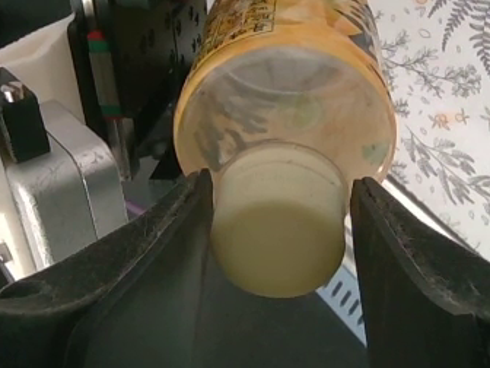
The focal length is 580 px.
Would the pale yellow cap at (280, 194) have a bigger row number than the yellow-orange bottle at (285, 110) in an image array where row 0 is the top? yes
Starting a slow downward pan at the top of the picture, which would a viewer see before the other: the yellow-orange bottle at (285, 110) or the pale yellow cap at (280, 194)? the yellow-orange bottle
